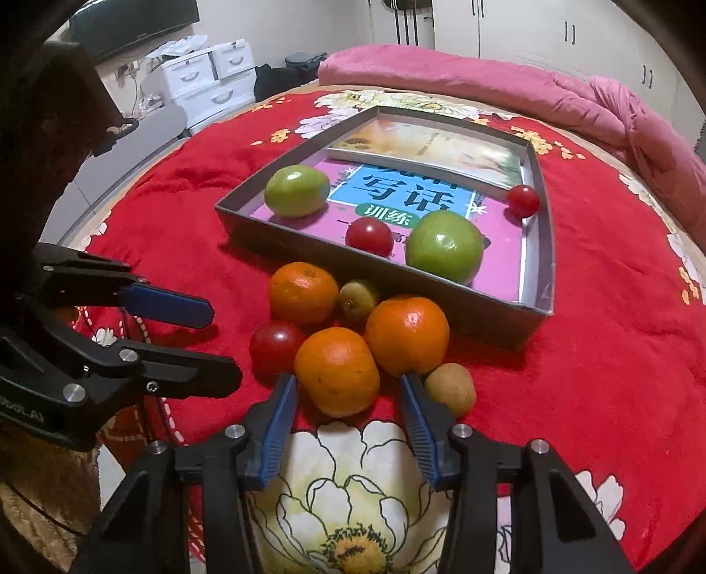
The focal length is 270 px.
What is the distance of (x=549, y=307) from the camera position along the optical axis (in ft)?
0.342

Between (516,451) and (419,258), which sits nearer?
(516,451)

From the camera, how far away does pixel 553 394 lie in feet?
0.352

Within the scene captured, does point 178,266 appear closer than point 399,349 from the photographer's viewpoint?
No

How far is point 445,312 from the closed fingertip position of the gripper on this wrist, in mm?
60

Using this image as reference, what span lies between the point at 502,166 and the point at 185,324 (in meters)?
0.326

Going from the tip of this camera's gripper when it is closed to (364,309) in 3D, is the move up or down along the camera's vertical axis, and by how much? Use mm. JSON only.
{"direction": "up", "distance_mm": 36}

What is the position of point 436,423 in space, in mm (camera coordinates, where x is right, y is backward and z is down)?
(29, -83, 39)

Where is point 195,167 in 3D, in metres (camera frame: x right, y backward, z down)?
(-0.223, -0.304, -0.205)

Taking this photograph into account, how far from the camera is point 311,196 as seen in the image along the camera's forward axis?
182 mm

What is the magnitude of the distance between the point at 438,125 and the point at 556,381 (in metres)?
0.347

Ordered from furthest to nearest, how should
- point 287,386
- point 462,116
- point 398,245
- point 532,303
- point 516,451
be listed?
point 462,116
point 398,245
point 532,303
point 287,386
point 516,451

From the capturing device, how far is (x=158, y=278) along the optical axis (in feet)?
0.602

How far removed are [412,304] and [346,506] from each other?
97 mm

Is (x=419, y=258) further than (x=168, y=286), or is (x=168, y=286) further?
(x=168, y=286)

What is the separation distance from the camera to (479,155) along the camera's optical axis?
0.248 metres

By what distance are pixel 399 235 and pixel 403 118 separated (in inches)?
10.24

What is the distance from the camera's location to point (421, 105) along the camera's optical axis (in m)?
0.382

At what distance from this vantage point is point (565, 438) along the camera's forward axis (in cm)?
9.1

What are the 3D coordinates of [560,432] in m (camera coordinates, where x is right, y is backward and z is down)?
(0.105, -0.094, 0.062)

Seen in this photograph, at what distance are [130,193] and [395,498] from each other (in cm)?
48.5

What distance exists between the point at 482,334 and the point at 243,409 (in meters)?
0.133

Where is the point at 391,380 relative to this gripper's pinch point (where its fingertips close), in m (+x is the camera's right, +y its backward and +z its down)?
(0.020, -0.003, 0.000)

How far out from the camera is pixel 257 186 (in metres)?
0.205

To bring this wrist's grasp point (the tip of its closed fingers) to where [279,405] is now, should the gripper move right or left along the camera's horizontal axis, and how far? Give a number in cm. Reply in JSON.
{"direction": "left", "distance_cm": 2.7}

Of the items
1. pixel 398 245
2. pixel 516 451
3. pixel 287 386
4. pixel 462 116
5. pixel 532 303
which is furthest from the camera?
pixel 462 116

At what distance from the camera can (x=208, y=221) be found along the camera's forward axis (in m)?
0.217
